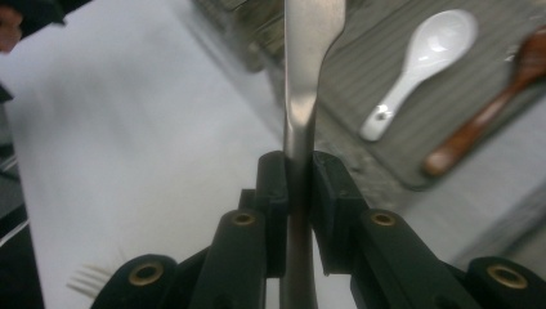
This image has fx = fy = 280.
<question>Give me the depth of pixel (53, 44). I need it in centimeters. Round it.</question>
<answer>roughly 37 cm</answer>
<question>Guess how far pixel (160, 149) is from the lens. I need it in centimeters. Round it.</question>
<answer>roughly 27 cm</answer>
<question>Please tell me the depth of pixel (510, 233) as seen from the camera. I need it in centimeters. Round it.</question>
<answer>roughly 19 cm</answer>
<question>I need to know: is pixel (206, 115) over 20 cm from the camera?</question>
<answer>yes</answer>
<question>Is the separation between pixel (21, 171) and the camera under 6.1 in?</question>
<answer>no</answer>
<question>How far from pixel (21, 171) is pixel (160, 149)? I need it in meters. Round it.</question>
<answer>roughly 0.16 m</answer>
